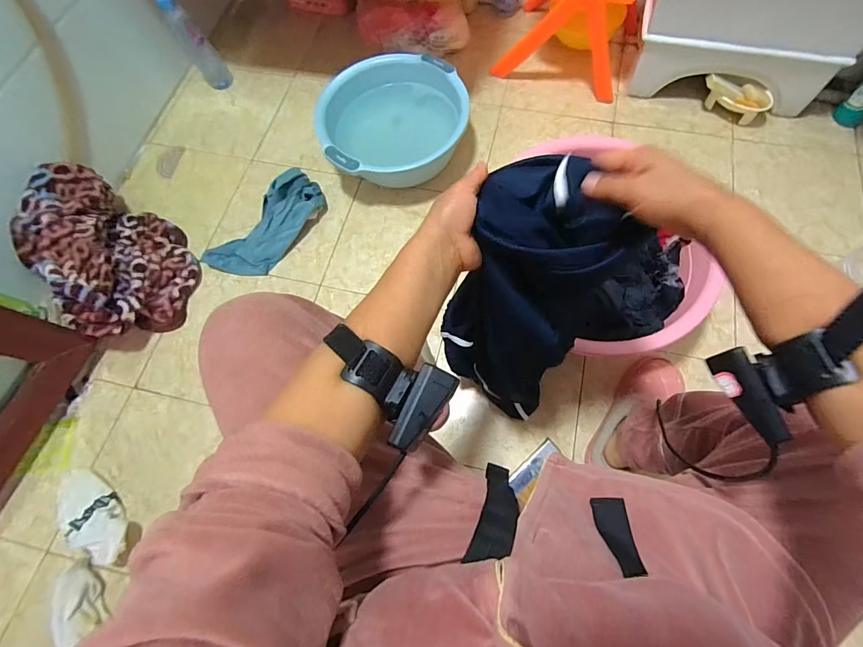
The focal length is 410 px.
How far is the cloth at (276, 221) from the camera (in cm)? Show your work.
Edges: (315, 182), (226, 273)
True span ≈ 31.0 cm
Apparent span = √((315 − 226)² + (273 − 182)²) = 127 px
Distance from the camera = focal length × true span / apparent span = 410 × 31.0 / 127 = 100.1 cm
